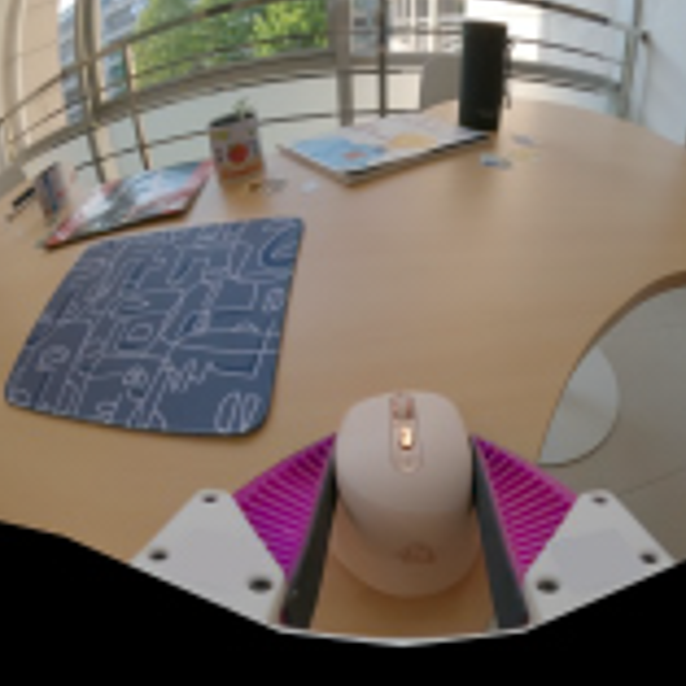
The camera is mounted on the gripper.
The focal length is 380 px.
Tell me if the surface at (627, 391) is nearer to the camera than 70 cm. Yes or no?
no
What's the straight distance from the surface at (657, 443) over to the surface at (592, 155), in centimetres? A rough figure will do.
102 cm
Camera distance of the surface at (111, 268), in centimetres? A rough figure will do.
37 cm
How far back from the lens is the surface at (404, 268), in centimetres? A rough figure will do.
32 cm
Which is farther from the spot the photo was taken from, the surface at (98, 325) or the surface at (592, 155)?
the surface at (592, 155)
